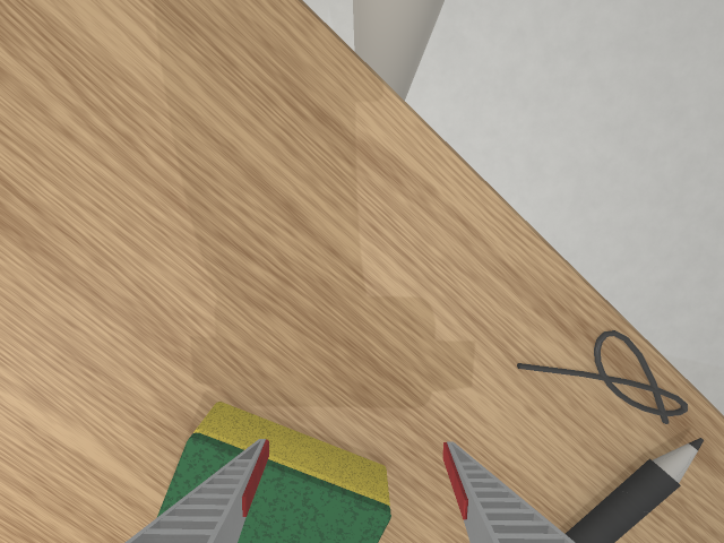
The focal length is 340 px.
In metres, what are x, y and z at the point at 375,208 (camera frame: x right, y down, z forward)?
(0.007, -0.033, 0.179)

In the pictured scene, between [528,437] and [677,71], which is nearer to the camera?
[528,437]

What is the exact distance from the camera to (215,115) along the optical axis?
170mm

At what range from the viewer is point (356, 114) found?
0.560 ft

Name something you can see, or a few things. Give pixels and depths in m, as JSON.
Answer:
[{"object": "sponge", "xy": [292, 483], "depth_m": 0.167}, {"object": "marker", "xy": [635, 497], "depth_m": 0.194}]

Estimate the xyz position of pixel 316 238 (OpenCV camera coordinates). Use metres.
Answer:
(-0.024, -0.018, 0.181)

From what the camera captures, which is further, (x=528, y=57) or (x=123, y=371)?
(x=528, y=57)

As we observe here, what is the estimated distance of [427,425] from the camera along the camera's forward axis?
200 millimetres

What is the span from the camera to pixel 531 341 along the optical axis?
19.2 cm

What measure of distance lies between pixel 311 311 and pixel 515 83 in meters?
1.128

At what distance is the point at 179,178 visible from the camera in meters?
0.175

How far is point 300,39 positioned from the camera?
0.165m

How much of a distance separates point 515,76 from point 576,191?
40.1cm

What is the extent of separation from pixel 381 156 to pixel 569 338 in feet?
0.475

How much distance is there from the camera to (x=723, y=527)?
213 millimetres

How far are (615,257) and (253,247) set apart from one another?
1.285m

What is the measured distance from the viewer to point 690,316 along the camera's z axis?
114.7cm

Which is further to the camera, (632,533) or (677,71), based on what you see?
(677,71)
